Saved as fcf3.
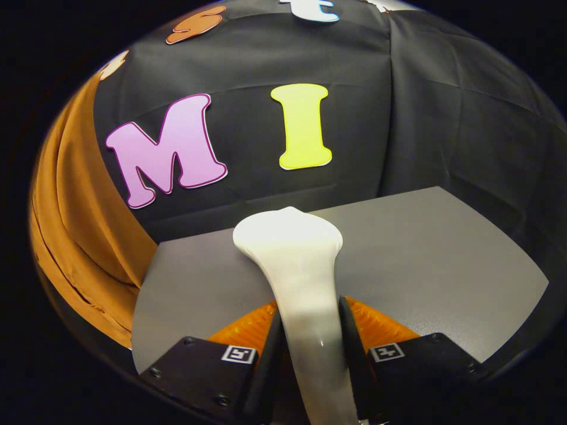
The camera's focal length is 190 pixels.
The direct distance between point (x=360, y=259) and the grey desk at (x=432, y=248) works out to 97 mm.
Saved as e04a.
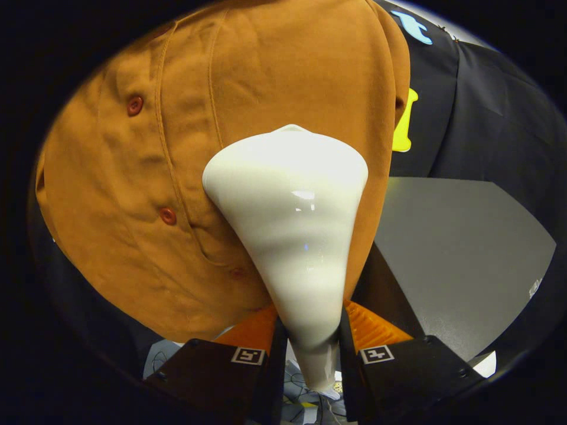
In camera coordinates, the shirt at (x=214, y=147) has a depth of 111 mm.
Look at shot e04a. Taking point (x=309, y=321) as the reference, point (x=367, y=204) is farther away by 41 mm.
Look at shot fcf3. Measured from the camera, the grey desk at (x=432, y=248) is 177 mm away.
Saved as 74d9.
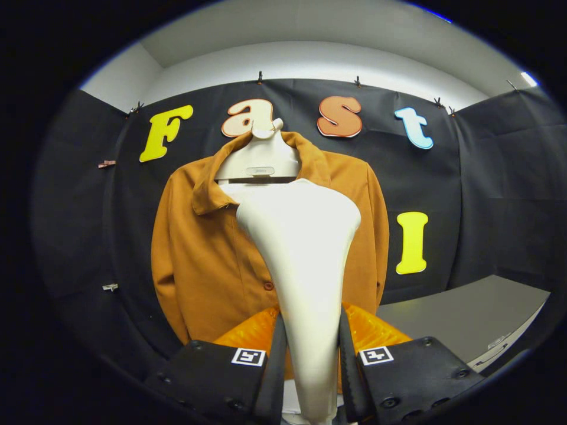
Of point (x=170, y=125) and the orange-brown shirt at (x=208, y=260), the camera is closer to the orange-brown shirt at (x=208, y=260).
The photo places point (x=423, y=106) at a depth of 714 mm.
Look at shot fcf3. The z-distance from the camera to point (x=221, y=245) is 245 mm.
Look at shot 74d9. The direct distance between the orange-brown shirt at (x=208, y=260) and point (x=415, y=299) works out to 487 mm.
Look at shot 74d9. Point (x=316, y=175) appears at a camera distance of 288 mm.
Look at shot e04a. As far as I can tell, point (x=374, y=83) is 97 mm from the camera.
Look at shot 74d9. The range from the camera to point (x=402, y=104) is 722 mm.
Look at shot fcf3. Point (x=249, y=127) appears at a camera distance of 508 mm.
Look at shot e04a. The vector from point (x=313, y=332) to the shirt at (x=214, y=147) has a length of 144 mm.
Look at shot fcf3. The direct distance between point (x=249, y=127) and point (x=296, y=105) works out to 160 mm.
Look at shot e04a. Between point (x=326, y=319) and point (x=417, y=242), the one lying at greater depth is point (x=417, y=242).
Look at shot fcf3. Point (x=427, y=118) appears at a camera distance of 457 mm.
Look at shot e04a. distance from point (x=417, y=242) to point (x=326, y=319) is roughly 136 mm
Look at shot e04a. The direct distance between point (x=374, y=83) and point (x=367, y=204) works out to 110 mm.
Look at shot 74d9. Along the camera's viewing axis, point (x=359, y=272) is 266 mm out.
